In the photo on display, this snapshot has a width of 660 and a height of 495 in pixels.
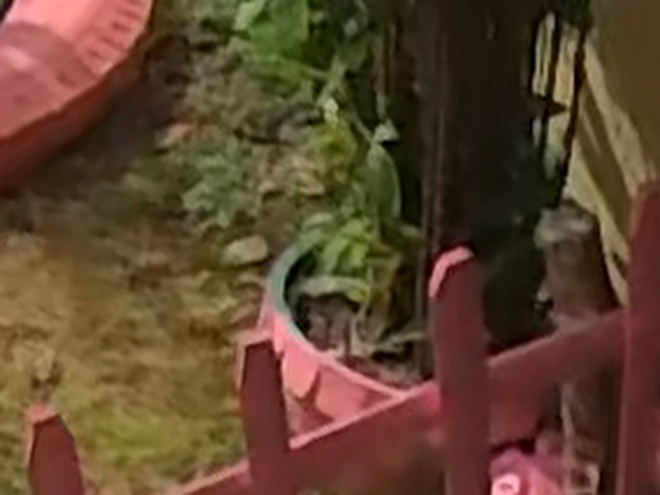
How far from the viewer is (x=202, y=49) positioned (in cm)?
208.3

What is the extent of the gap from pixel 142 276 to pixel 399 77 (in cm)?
60.0

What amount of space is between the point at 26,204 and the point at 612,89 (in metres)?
0.739

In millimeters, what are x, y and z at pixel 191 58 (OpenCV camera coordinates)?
(-165, -224, 2077)

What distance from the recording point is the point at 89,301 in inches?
69.21

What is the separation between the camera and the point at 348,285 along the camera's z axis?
58.86 inches

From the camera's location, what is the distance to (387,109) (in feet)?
4.159

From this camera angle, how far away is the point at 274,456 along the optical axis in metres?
1.064

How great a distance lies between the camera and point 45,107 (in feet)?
6.202

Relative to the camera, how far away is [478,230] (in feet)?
4.417

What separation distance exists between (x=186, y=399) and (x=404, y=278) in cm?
33.7

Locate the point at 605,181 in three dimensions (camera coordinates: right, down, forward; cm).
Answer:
(22.4, -5.4, 145.1)

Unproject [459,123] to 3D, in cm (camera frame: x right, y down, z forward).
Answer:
(9.4, -9.0, 128.7)

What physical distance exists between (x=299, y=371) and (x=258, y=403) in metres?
0.428

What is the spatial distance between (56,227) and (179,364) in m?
0.271

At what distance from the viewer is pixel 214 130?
6.496ft

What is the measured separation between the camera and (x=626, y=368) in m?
1.203

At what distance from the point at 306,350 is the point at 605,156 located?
0.288 meters
